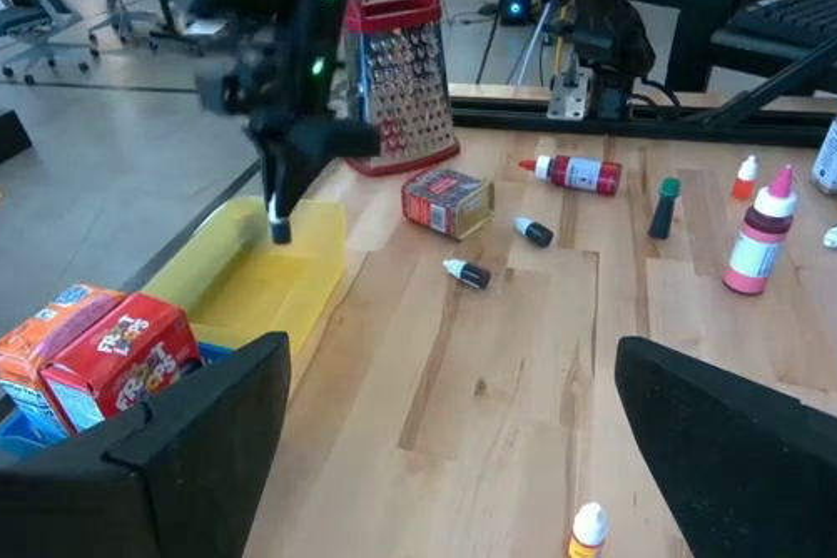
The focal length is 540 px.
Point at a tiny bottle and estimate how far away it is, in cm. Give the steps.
Pixel: (771, 216)
Endpoints: (739, 291), (789, 167)
Size in the image = √((789 − 739)² + (291 − 167)²) = 134 px
Real size ≈ 9.9 cm
Distance = focal length × real size ÷ size in the image = 540 × 9.9 ÷ 134 = 39.9 cm
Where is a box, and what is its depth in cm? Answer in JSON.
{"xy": [127, 358], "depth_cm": 30.2}
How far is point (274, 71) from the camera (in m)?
0.376
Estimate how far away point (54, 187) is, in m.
2.204
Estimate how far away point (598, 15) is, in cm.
58.3
